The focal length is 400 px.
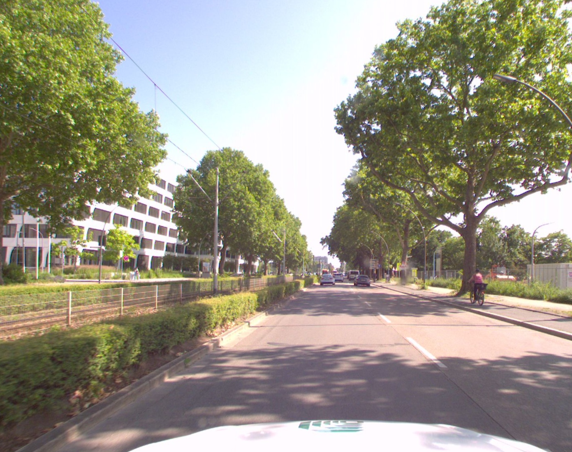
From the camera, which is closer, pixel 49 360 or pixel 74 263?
pixel 49 360

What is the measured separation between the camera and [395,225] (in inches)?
1888

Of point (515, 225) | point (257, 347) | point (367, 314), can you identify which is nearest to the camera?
point (257, 347)

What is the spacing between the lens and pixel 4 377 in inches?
135

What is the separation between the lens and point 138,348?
5.55 metres

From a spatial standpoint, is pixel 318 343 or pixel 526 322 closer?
pixel 318 343

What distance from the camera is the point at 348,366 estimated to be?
21.0 feet

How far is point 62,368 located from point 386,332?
7.66 meters

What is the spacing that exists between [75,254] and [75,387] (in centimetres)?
6155

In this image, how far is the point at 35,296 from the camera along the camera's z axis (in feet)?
45.5

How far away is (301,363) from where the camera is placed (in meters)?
6.85

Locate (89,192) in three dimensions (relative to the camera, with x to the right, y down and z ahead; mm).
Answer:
(-15472, -2480, 34154)

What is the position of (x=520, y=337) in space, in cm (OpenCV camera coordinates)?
(625, 288, 977)

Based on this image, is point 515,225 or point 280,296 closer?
point 280,296

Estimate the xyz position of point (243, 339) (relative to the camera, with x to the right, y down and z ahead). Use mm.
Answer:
(-982, 2699, 9452)

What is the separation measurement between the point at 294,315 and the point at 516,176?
17528 millimetres

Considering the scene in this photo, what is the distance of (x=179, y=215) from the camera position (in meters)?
72.2

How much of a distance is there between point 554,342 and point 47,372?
10194 millimetres

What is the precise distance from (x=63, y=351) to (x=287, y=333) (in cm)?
669

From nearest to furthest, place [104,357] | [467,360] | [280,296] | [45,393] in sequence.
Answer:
[45,393]
[104,357]
[467,360]
[280,296]

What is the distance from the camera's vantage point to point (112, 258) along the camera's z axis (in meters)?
57.1

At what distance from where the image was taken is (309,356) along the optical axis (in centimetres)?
715

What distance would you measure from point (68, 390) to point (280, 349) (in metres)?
4.52
